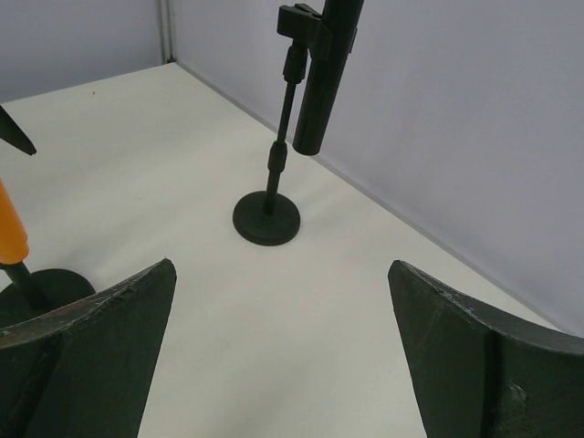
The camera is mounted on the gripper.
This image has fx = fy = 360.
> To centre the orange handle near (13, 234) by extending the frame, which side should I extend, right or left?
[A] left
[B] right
[A]
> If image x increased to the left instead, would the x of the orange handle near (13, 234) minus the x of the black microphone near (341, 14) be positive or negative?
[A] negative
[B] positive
[B]
